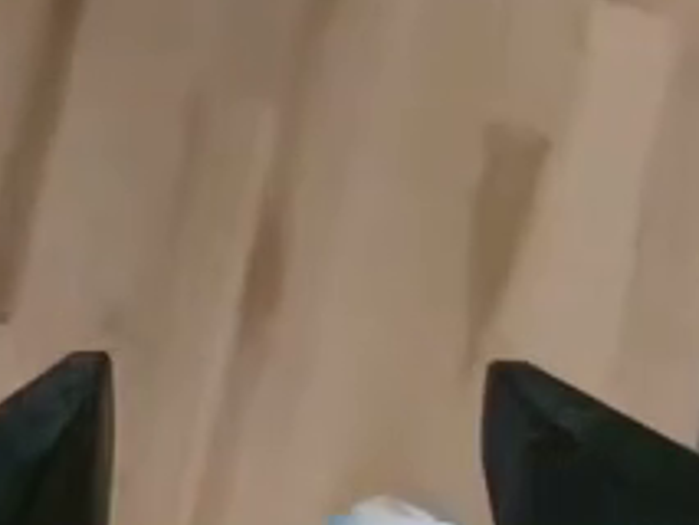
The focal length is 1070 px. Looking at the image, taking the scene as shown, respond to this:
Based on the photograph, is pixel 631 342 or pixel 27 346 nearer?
pixel 27 346

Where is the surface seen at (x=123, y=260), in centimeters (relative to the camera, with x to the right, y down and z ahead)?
(-9.2, -0.1, 42.1)

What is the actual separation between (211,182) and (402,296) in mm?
96

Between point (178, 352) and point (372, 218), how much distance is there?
0.101m

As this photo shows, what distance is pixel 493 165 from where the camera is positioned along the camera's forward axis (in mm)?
479

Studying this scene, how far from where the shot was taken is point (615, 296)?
50.0 cm

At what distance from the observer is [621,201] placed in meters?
0.501

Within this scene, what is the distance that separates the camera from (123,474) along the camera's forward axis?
16.53 inches

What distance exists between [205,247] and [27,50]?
106mm

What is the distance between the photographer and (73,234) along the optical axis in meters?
0.414

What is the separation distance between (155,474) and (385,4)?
0.221m

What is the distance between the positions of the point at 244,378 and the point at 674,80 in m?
0.246

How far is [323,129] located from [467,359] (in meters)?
0.118

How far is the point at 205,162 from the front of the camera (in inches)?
17.04

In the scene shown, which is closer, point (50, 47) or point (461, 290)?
point (50, 47)

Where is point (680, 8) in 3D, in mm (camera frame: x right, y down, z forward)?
(152, -119, 513)

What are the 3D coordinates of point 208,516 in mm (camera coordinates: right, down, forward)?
(-58, 103, 432)

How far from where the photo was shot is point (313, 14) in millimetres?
450

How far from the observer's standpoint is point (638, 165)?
504mm

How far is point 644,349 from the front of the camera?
1.656 feet
